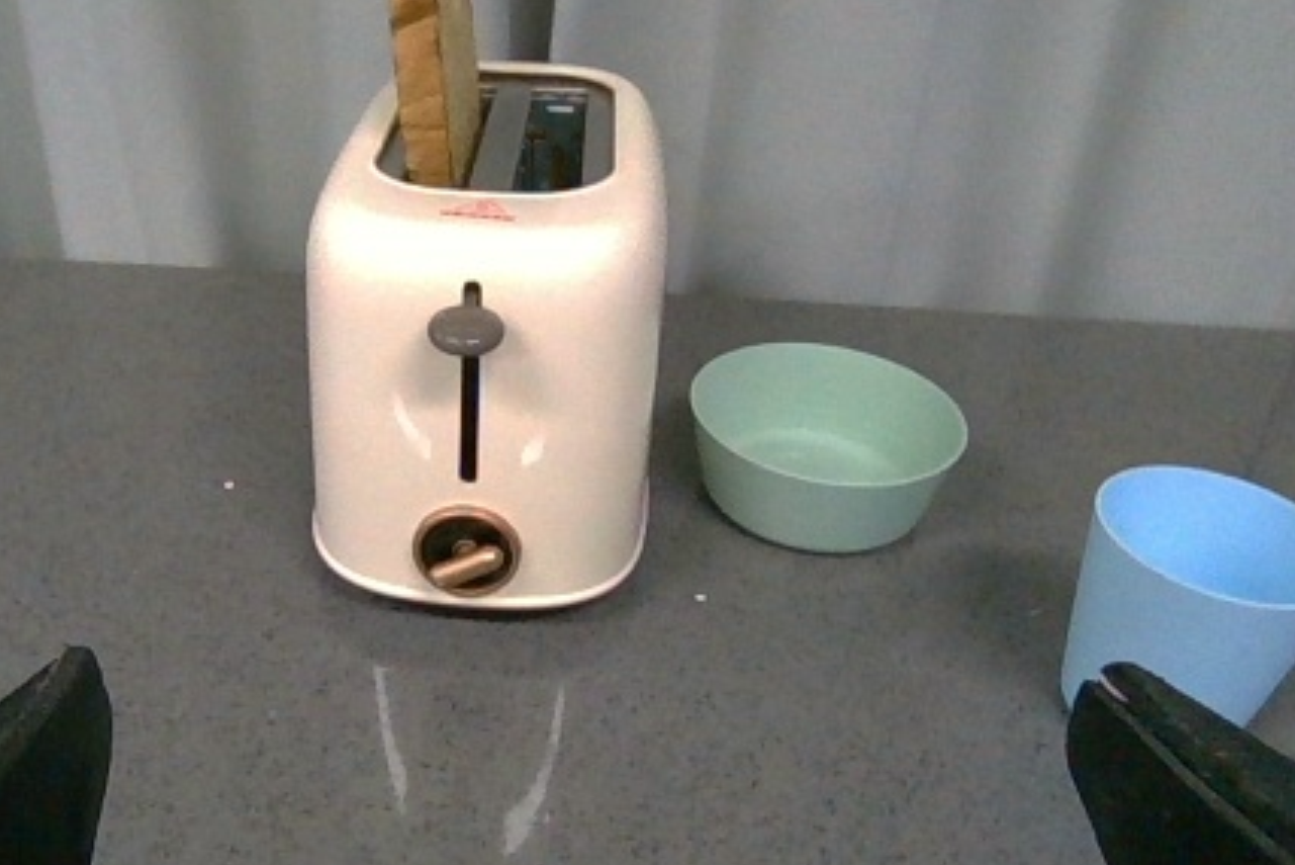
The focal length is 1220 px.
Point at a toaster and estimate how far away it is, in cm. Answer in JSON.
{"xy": [483, 314], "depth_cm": 38.3}
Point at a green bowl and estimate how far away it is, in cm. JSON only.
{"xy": [826, 444], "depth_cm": 58.1}
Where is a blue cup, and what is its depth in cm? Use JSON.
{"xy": [1205, 535], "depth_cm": 43.6}
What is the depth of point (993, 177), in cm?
68.6
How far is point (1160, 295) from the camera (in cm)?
71.1
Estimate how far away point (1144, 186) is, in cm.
67.7
